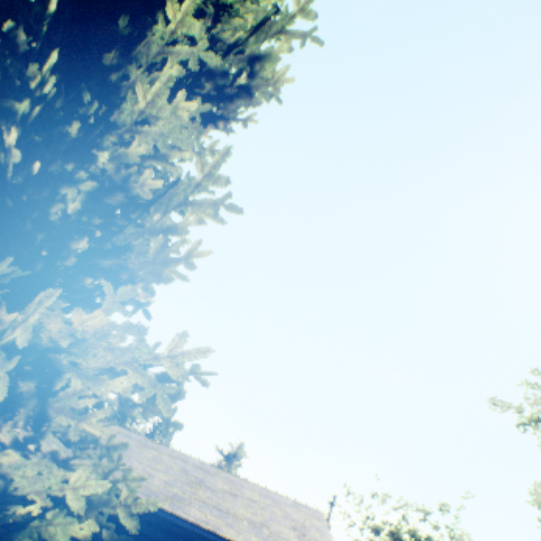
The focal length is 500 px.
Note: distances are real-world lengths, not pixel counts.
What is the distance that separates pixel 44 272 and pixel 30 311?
3.03 metres

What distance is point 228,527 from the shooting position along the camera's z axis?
8.35m

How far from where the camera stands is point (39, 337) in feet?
16.9

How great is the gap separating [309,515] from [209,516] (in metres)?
5.07

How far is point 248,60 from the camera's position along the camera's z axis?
37.2 ft

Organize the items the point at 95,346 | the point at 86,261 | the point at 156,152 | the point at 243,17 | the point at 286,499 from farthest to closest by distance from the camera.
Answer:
the point at 286,499 > the point at 243,17 > the point at 156,152 > the point at 86,261 > the point at 95,346

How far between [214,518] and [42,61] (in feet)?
27.6

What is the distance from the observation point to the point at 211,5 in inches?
404

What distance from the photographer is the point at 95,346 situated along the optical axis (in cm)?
662

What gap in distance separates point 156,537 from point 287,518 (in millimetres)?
3587

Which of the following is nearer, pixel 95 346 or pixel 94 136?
pixel 95 346

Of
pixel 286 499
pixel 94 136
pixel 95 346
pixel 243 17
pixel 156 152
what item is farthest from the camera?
pixel 286 499

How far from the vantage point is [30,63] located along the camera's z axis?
7.24 meters

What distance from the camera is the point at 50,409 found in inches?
246

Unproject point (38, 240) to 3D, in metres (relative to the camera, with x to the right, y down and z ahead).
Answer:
(-3.59, -0.46, 7.30)

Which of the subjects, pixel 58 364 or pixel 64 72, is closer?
pixel 58 364

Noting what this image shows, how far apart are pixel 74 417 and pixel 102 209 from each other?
2959 millimetres

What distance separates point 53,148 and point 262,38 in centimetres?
587

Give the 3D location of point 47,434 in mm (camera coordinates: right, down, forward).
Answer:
(-2920, 2156, 5992)

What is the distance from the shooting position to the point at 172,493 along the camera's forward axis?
29.9 ft

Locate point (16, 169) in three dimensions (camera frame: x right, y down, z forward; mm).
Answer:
(-3746, -1489, 7001)

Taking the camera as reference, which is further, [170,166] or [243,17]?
[243,17]

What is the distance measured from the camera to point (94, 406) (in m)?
7.13
